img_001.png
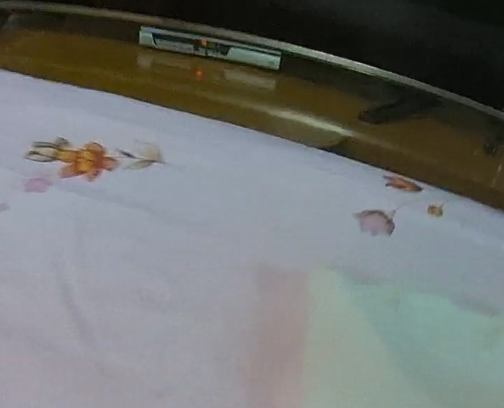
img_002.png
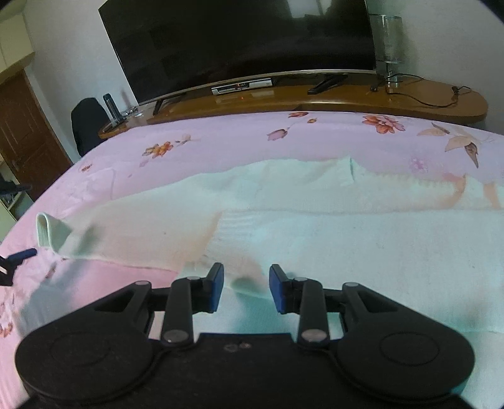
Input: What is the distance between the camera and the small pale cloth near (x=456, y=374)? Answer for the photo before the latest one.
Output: About 24.7 cm
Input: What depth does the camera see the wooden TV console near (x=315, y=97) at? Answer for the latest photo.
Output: About 64.1 cm
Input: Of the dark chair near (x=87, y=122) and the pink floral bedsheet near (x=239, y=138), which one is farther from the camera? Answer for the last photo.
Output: The dark chair
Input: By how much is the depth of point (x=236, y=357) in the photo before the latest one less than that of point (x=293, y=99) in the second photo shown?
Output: 43.7 cm
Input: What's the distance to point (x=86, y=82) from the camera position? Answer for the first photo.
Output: About 81.5 cm
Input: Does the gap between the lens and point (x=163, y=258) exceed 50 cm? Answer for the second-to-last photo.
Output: No
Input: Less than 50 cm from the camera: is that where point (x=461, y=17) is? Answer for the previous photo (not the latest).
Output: No
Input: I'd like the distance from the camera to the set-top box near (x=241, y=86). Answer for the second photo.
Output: About 85.2 cm
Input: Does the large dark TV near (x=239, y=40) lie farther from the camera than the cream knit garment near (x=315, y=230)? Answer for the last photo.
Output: Yes
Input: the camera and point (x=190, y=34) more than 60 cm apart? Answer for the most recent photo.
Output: Yes
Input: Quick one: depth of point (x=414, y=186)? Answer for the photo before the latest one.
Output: About 43.7 cm
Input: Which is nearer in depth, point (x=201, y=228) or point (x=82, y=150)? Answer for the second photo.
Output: Point (x=201, y=228)
